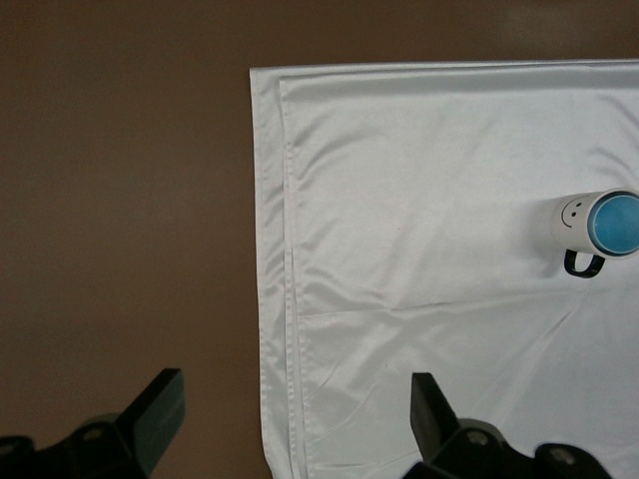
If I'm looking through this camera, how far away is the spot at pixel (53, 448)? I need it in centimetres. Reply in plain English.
The distance between the lens and the spot at pixel (53, 448) is 10.8 cm.
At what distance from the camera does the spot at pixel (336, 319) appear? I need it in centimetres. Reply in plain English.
The distance from the camera to the spot at pixel (336, 319) is 59.5 cm.
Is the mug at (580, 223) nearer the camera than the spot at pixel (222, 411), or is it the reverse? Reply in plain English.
From the camera's viewpoint, the closer of the mug at (580, 223) and the spot at pixel (222, 411) is the mug at (580, 223).
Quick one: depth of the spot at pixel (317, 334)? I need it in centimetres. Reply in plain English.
The spot at pixel (317, 334) sits 59.6 cm from the camera.
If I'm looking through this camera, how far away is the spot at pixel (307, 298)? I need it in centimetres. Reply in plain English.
Looking through the camera, the spot at pixel (307, 298) is about 59.2 cm away.
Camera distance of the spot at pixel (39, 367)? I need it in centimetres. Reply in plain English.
In this image, the depth of the spot at pixel (39, 367) is roughly 59.7 cm.
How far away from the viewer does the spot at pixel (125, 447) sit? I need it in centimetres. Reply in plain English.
In this image, the depth of the spot at pixel (125, 447) is roughly 10.1 cm.
